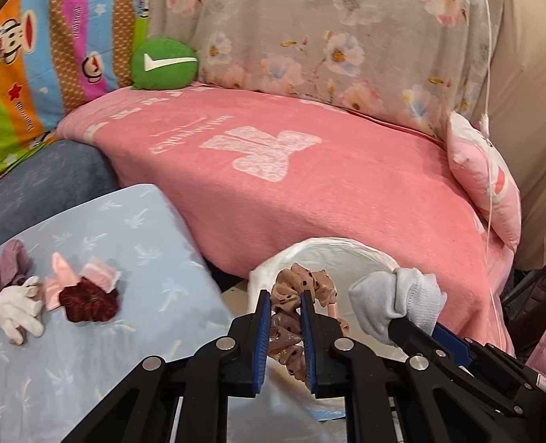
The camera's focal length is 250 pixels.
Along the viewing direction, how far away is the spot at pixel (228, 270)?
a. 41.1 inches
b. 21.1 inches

b

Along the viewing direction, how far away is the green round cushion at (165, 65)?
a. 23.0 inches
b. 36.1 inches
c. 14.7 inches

b

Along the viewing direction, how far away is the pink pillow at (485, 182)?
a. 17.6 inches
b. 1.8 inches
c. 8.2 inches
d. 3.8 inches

a

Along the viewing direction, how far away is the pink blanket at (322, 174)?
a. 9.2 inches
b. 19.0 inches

b

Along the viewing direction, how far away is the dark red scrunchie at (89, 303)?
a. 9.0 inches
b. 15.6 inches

a

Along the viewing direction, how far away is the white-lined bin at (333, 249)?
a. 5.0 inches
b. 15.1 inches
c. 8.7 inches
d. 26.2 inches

b

